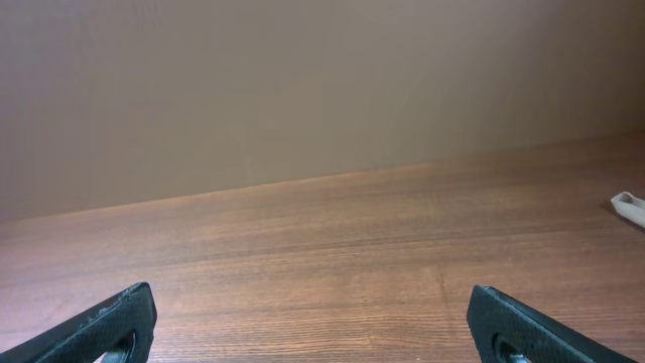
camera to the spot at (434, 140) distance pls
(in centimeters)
Roughly 59.1 centimeters.

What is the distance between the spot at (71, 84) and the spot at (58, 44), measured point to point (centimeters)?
Around 6.6 centimeters.

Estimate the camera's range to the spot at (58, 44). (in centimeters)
It's 56.1 centimeters away.

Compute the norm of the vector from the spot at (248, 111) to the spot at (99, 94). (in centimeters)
About 27.9 centimeters, straight-line.

